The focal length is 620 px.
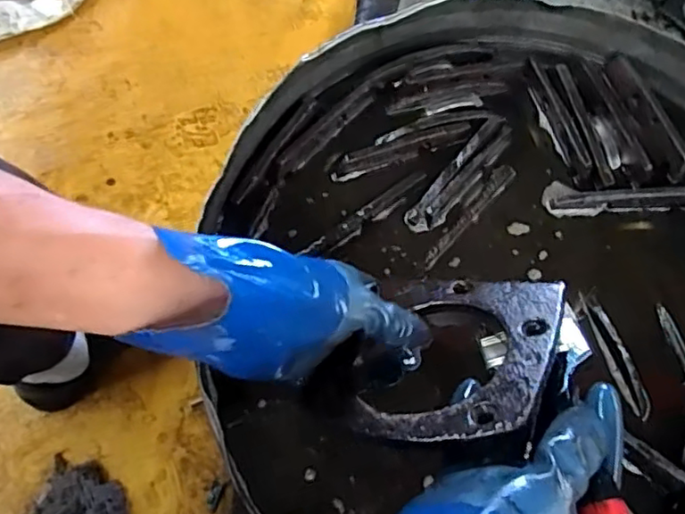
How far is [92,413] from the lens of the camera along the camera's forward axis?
2.761 ft

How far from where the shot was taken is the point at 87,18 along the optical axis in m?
1.06

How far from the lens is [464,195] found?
1.885 feet

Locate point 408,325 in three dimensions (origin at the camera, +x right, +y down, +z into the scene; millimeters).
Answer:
(46, 47, 428)

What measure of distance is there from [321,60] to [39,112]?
0.65 m

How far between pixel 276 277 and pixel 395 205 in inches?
8.61

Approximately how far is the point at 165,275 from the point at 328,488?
9.31 inches

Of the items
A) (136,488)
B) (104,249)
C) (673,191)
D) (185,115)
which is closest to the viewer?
(104,249)

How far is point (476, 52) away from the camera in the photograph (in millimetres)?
625

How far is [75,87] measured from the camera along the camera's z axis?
3.388 ft

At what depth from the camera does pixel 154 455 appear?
2.717 feet

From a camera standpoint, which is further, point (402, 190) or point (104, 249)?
point (402, 190)

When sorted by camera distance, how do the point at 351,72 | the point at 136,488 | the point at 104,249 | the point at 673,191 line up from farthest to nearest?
the point at 136,488
the point at 351,72
the point at 673,191
the point at 104,249

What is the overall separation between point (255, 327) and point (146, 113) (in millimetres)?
757

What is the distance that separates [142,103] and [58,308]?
29.40 inches

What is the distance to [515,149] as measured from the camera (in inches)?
23.69

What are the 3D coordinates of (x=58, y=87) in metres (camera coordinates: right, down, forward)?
(-0.464, -0.278, 1.030)

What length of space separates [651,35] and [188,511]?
770mm

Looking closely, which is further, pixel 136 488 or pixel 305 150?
pixel 136 488

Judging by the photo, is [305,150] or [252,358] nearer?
[252,358]

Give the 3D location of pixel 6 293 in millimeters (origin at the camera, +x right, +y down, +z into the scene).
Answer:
(-183, 19, 346)

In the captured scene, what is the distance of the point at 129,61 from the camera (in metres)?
1.05

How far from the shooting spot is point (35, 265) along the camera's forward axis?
344mm
